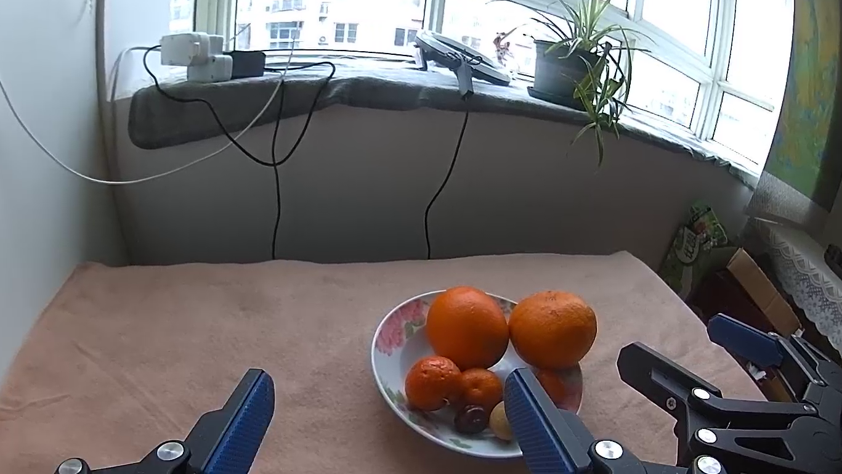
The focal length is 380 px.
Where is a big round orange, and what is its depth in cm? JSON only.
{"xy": [466, 326], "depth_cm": 28.2}
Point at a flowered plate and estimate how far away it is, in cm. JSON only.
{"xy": [401, 343], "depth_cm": 31.3}
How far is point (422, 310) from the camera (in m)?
0.342
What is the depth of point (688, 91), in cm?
135.3
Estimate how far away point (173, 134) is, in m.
0.437
